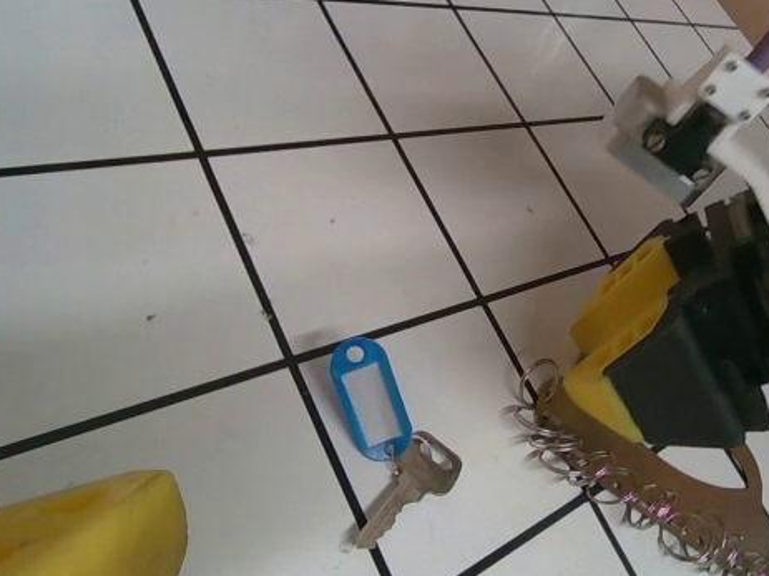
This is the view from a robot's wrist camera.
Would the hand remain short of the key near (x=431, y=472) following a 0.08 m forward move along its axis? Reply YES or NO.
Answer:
YES
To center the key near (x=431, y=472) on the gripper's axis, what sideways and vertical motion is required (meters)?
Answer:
left: 0.022 m, down: 0.113 m
